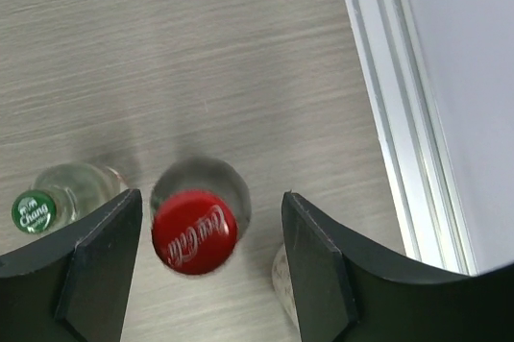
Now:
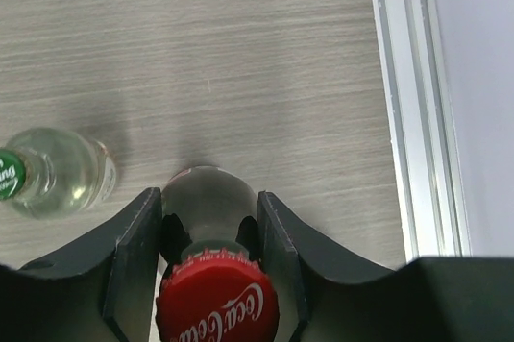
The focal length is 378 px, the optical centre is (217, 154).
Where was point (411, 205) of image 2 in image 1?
[405, 195]
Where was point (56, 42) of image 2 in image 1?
[64, 82]
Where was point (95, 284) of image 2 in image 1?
on the gripper
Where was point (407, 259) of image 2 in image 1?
[407, 246]
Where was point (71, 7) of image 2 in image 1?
[74, 48]
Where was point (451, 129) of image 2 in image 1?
[435, 120]
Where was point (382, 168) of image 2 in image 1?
[373, 164]
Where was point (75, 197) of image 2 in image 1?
hidden
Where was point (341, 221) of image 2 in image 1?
[340, 217]
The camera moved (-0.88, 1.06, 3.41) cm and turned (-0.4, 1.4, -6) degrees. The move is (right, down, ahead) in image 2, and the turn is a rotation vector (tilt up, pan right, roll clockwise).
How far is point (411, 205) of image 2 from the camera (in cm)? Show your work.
Match in image 1: (405, 195)
Lens distortion: small
Corrected for the turn = (405, 195) rotated by (0.4, -1.4, 6) degrees = (388, 211)
Disparity in x = 388 - 411 = -23 px
Pixels from centre = 388 - 217 = 171 px
Depth = (focal length × move right - pixels from centre × move ahead) / disparity = (378 × (-0.88) - 171 × 3.41) / (-23) = (-332.64 - 583.11) / (-23) = -915.75 / (-23) = 39.8 cm
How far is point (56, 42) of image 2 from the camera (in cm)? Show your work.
Match in image 1: (64, 82)
Lens distortion: small
Corrected for the turn = (64, 82) rotated by (0.4, -1.4, 6) degrees = (62, 62)
Disparity in y = 62 - 42 = 20 px
Pixels from centre = 62 - 154 = -92 px
Depth = (focal length × move down - pixels from centre × move ahead) / disparity = (378 × 1.06 - (-92) × 3.41) / 20 = (400.68 - (-313.72)) / 20 = 714.4 / 20 = 35.7 cm
